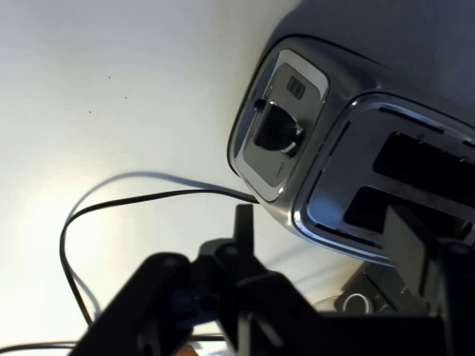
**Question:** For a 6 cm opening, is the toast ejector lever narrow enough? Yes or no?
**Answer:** Yes

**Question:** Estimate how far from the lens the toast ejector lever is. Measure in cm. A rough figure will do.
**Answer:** 32 cm

